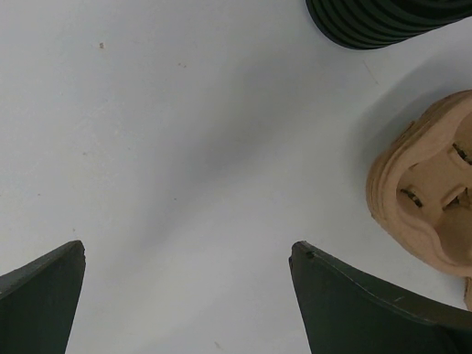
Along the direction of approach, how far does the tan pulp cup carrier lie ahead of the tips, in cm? 9 centimeters.
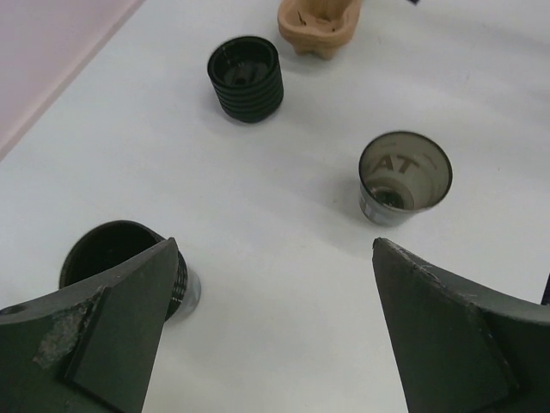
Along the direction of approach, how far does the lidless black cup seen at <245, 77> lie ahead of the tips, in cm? 31 centimeters.
